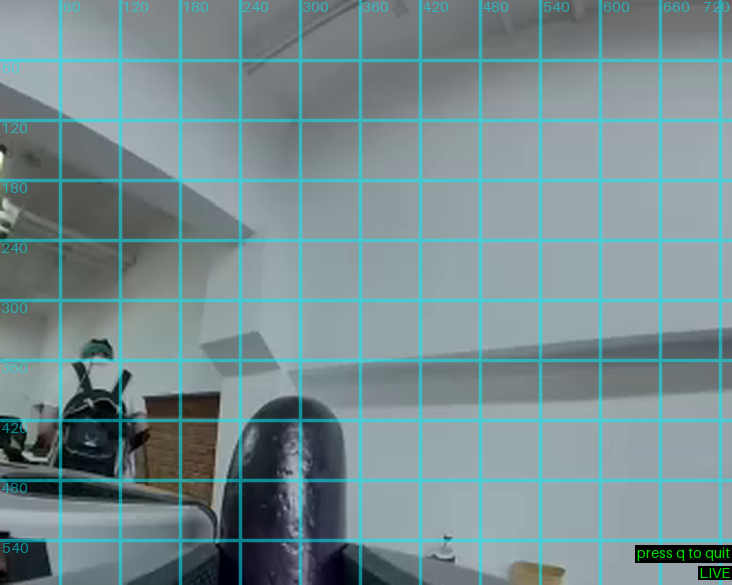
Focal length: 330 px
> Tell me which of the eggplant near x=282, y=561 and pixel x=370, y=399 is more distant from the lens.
pixel x=370, y=399
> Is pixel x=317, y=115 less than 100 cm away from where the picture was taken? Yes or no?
no
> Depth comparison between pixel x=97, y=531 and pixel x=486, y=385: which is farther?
pixel x=486, y=385
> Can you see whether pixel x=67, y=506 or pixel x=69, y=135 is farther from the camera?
pixel x=69, y=135
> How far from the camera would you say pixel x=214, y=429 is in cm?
185
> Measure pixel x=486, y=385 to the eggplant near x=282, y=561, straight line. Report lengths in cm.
131
